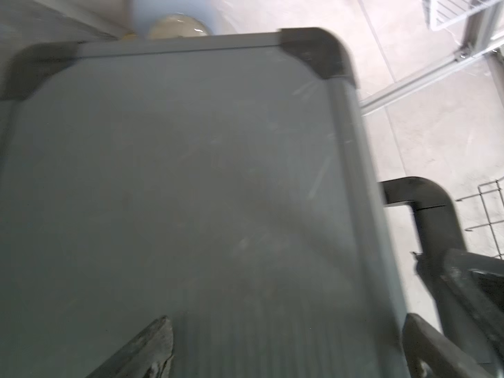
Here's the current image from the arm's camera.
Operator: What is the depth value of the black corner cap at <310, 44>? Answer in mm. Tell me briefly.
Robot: The black corner cap at <310, 44> lies at roughly 143 millimetres from the camera.
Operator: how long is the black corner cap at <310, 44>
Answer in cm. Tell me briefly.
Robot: Tip to tip, the black corner cap at <310, 44> measures about 5.1 centimetres.
